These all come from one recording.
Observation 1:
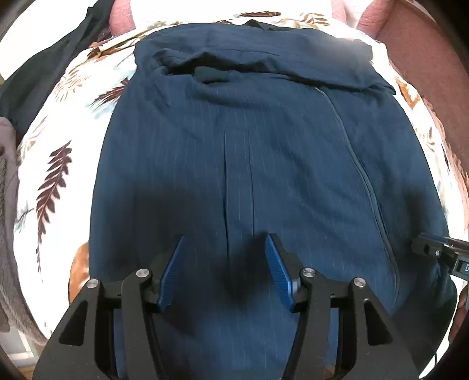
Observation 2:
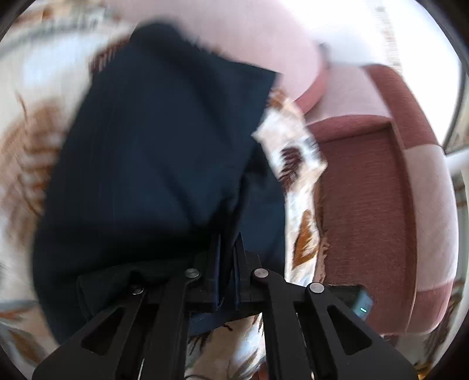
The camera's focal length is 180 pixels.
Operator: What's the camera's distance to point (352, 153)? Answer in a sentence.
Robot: I'd say 50.6 cm.
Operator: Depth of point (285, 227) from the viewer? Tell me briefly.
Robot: Approximately 23.9 cm.
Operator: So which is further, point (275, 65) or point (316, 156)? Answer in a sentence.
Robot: Point (316, 156) is further.
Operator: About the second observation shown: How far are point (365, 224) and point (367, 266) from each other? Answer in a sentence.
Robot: That's roughly 13.0 cm.
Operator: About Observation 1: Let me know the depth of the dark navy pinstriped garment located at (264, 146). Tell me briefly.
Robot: 15.9 cm or so.
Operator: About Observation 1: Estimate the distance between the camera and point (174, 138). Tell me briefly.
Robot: 16.2 cm.
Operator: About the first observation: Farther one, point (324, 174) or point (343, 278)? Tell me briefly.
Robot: point (324, 174)
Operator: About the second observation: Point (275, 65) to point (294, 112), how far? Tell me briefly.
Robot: Best guess: 12.8 cm.
